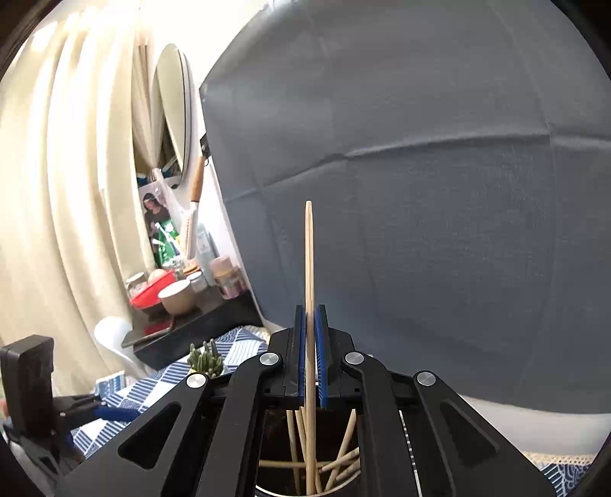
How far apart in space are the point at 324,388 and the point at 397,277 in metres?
0.200

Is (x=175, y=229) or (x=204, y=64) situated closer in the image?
(x=204, y=64)

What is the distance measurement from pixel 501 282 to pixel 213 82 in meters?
0.586

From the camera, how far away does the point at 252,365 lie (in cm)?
7.6

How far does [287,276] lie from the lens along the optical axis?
42.1 centimetres

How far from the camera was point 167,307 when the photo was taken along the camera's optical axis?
0.527 metres

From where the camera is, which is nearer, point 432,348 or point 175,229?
point 432,348

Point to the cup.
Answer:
(343, 470)

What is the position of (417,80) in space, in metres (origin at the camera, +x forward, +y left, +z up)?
(0.144, -0.098, 0.151)

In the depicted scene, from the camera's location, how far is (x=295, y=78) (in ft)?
0.772

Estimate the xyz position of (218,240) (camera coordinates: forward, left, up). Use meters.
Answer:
(0.653, 0.250, 0.041)

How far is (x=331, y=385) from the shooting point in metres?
0.072

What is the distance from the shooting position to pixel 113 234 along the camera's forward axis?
2.587 ft

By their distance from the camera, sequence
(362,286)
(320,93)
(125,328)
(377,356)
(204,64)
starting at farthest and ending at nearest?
(125,328)
(204,64)
(377,356)
(362,286)
(320,93)

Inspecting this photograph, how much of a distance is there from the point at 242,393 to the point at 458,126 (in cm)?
21.9

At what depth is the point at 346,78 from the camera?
7.53 inches

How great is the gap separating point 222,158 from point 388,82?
38.5cm

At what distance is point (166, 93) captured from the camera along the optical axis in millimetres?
849
